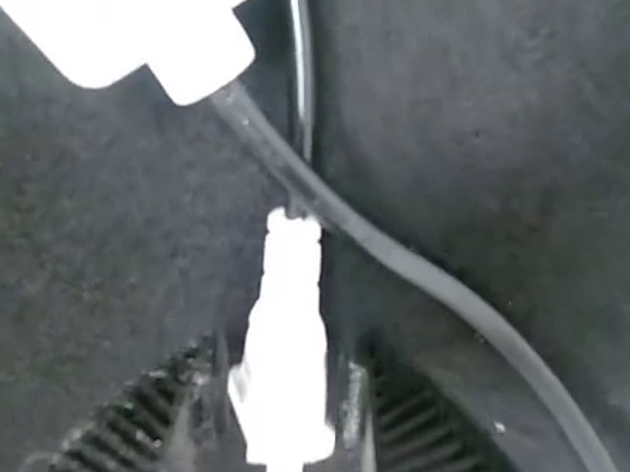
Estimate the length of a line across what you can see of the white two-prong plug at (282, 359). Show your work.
Actual size ≈ 1.5 cm
Opposite edges: (240, 362), (326, 356)
Size in pixels = sqrt((326 - 240)^2 + (362 - 356)^2) = 86 px
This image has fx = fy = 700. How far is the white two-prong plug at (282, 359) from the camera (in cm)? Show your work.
Distance = focal length * actual size / size in pixels = 700 * 1.5 / 86 = 12.2 cm
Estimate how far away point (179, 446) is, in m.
0.103
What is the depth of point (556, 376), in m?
0.130
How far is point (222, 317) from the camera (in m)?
0.125
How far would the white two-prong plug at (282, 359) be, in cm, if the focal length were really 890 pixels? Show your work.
Distance = focal length * actual size / size in pixels = 890 * 1.5 / 86 = 15.5 cm
